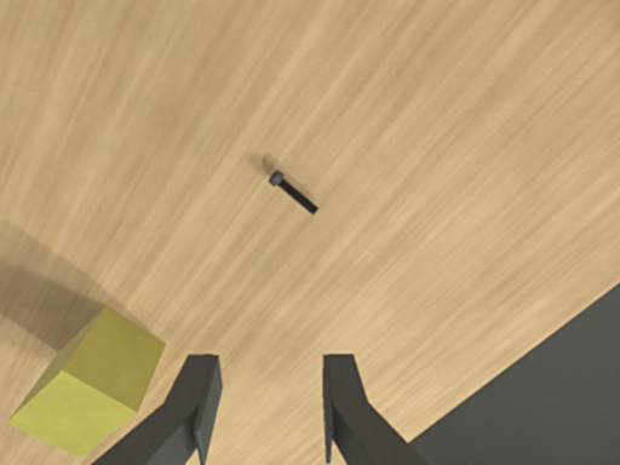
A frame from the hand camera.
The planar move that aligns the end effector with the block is 9.1 centimetres left and 5.4 centimetres down.
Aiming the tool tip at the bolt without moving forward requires 0.5 centimetres right and 2.7 centimetres up.
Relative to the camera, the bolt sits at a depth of 18.6 centimetres.
